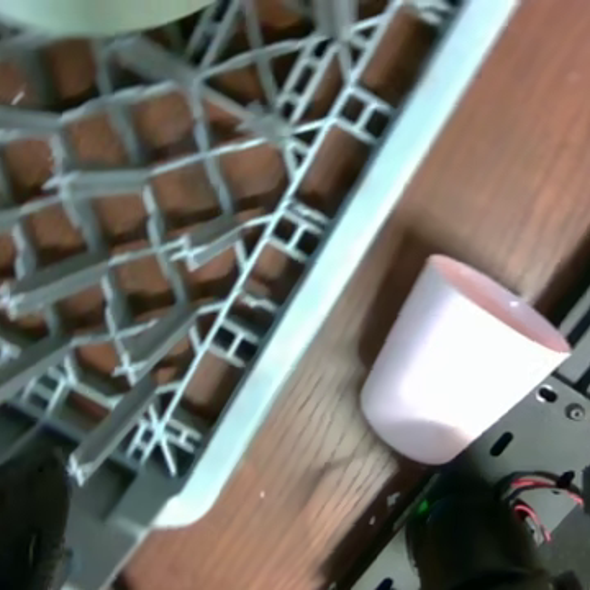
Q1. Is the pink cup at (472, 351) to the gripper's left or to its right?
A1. right

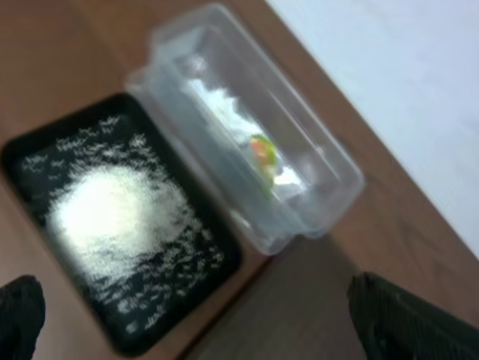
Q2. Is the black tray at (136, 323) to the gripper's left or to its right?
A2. left

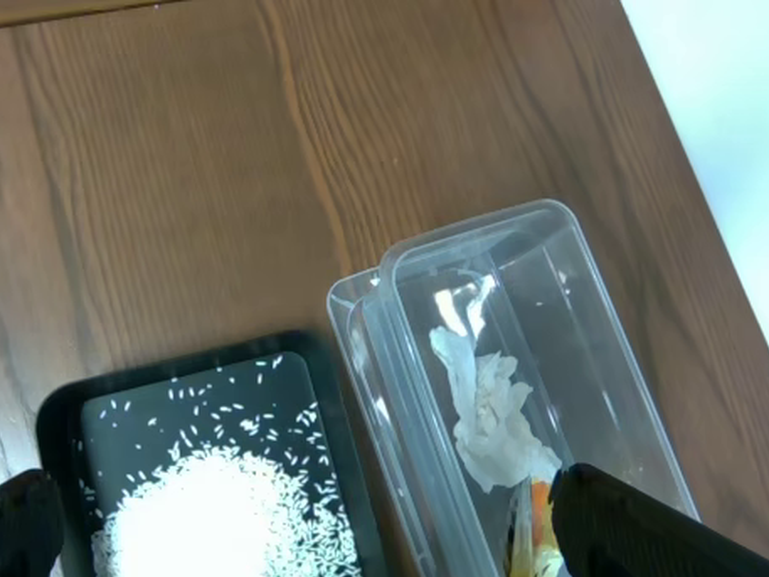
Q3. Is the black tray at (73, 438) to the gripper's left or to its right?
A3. left

